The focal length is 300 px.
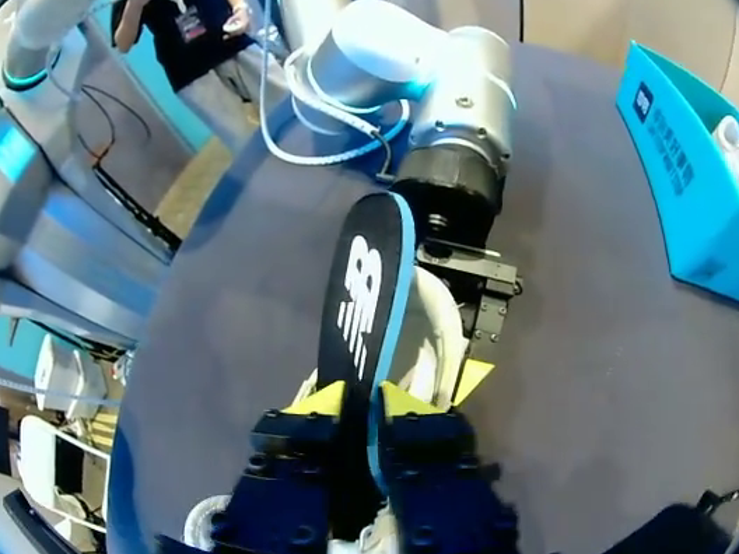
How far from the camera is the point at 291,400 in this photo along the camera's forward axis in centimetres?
24.6

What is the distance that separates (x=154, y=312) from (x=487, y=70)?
49.8 cm

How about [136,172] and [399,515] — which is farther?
[136,172]

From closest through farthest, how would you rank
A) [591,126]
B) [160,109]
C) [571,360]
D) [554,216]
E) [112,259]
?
1. [571,360]
2. [554,216]
3. [591,126]
4. [112,259]
5. [160,109]

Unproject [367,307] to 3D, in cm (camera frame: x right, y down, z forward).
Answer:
(-0.1, 1.3, 12.3)

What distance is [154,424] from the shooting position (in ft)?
0.853

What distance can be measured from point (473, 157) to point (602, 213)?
227 millimetres

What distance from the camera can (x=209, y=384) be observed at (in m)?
0.270

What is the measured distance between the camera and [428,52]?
210mm

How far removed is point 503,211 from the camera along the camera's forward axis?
0.926ft

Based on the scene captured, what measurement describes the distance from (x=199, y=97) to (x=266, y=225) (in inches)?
35.00

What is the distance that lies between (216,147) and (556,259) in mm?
2407

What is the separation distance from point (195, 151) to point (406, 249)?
2.598 metres

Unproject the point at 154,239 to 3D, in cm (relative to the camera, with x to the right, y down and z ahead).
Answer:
(-60.5, -10.4, 66.6)

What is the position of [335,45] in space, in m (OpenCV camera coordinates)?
(-0.029, -0.206, 0.201)

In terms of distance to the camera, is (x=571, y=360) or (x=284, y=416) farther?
(x=571, y=360)

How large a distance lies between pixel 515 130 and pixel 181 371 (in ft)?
1.729

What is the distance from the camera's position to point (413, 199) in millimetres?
166

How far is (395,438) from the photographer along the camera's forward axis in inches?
2.99

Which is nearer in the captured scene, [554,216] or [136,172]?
[554,216]

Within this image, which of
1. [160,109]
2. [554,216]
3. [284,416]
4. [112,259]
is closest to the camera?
[284,416]

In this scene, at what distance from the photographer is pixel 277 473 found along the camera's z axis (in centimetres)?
6.6

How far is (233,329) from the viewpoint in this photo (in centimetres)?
29.3
